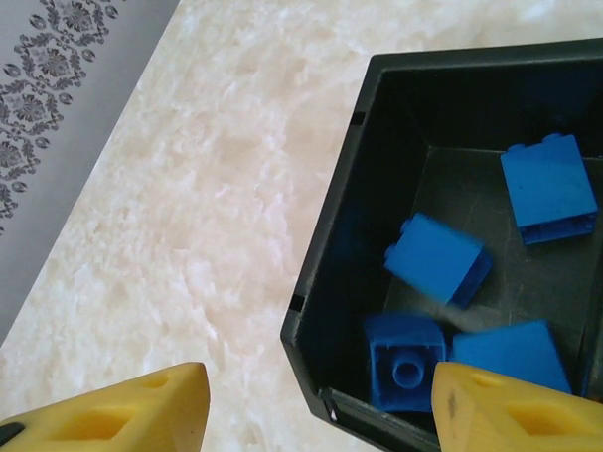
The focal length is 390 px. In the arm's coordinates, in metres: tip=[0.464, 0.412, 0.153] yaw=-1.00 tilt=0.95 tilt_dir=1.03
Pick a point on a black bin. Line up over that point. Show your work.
Black bin: pixel (328, 240)
Where the gripper would land: (455, 382)
Error right in the picture: about -0.030 m
Error up in the picture: about 0.059 m
Picture right, in the arm's axes = (cos(yaw), sin(yaw)) = (cos(-1.00), sin(-1.00)) = (0.540, -0.841)
Picture up, in the arm's axes = (-sin(yaw), cos(yaw)) = (0.841, 0.540)
Move = error right * picture right + error up * picture up = -0.030 * (0.540, -0.841) + 0.059 * (0.841, 0.540) = (0.033, 0.057) m
Target = tip + move = (0.464, 0.412) + (0.033, 0.057) = (0.497, 0.469) m
Length of the move = sqrt(0.033^2 + 0.057^2) = 0.066 m
Lined up already (within 0.02 m)? 0.066 >= 0.02, so no
